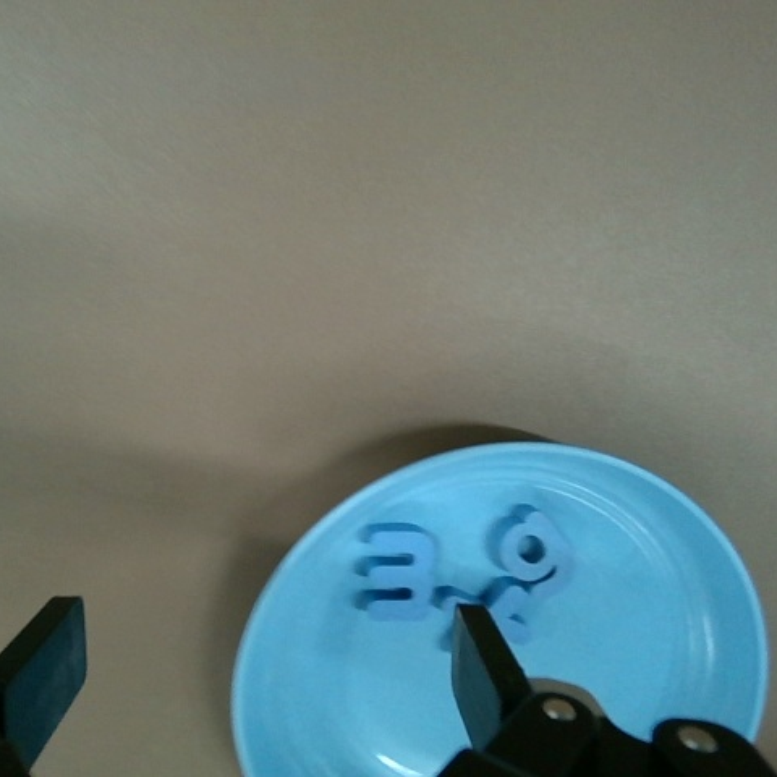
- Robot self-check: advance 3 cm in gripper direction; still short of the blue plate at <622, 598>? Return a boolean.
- True
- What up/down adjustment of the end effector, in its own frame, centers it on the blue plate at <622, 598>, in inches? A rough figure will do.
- Down: 1 in
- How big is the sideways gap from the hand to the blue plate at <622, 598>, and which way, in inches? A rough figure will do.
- Right: 5 in
